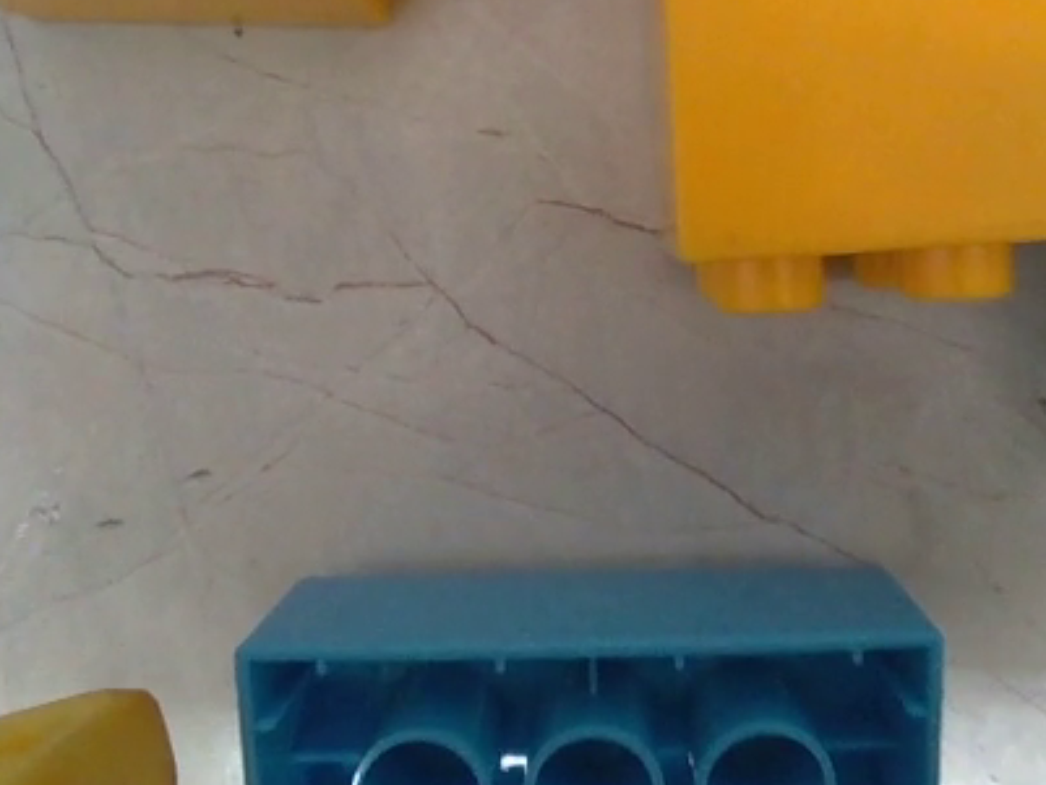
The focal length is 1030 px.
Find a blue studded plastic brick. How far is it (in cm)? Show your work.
Position in the image: (596, 760)
Opposite edges: (245, 769), (934, 753)
Apparent size = sqrt((934 - 245)^2 + (769 - 753)^2) = 689 px
Actual size: about 6.3 cm
Depth = focal length * actual size / apparent size = 1030 * 6.3 / 689 = 9.4 cm
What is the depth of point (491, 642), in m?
0.093
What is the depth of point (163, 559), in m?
0.114
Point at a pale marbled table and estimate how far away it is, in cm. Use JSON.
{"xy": [324, 358], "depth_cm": 11.2}
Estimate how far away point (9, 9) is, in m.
0.101
